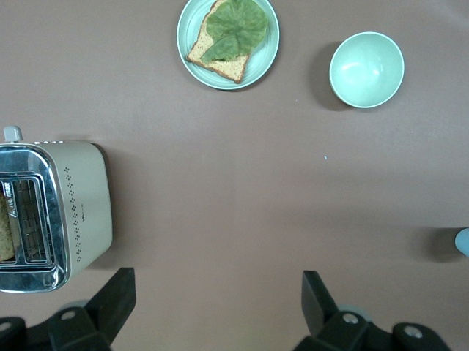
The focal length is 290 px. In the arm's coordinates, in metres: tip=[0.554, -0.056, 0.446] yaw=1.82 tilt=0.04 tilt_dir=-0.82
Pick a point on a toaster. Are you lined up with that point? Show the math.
Toaster: pixel (54, 188)
Going straight down, the gripper lands at: (240, 184)
Offset right in the image ≈ -0.292 m
Offset up in the image ≈ 0.021 m
Image right, in the arm's axes = (cos(yaw), sin(yaw)) = (cos(1.82), sin(1.82)) = (-0.247, 0.969)
Image up, in the arm's axes = (-sin(yaw), cos(yaw)) = (-0.969, -0.247)
Move = offset right × image right + offset up × image up = -0.292 × (-0.247, 0.969) + 0.021 × (-0.969, -0.247) = (0.052, -0.288) m
Target = tip + move = (0.554, -0.056) + (0.052, -0.288) = (0.606, -0.344) m
Length of the move = √(0.052² + (-0.288)²) = 0.293 m
Lined up (within 0.02 m)? 0.293 ≥ 0.02, so no
